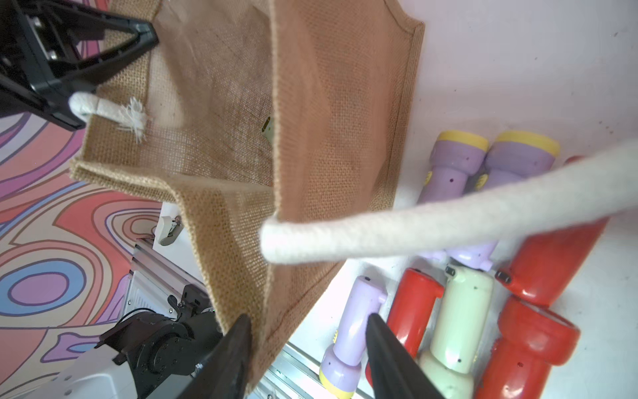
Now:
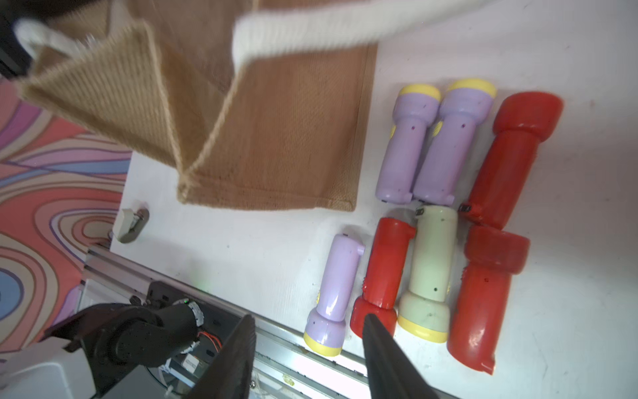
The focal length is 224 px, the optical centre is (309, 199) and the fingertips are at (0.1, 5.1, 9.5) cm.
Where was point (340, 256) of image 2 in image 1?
[360, 302]
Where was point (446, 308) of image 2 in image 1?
[469, 381]
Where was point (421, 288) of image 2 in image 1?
[443, 355]
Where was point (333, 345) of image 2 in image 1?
[346, 389]
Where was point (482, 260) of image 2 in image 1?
[517, 341]
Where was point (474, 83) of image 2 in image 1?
[530, 138]
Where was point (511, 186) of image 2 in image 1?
[564, 265]
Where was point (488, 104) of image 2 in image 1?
[547, 164]
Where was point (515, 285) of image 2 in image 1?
[555, 375]
